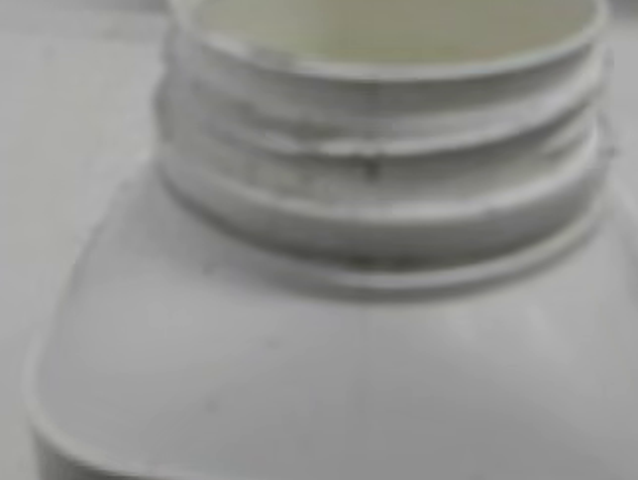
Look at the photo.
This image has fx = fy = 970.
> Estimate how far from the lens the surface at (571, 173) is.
32.2 centimeters.
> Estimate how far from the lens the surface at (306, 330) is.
24.2 centimeters.
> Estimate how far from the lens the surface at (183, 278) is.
25.5 centimeters.
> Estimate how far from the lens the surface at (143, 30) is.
38.7 centimeters.
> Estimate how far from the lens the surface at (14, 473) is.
19.9 centimeters.
